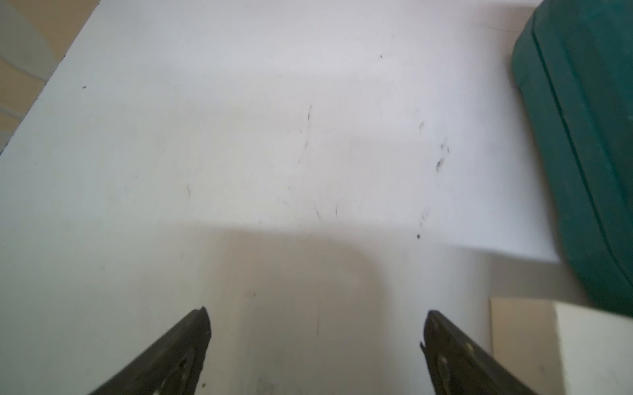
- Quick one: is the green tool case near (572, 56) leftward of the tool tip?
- No
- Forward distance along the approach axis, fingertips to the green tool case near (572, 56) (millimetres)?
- 80 millimetres
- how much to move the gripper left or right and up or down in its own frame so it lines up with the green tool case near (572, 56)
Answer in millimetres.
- 143 millimetres right, 97 millimetres up
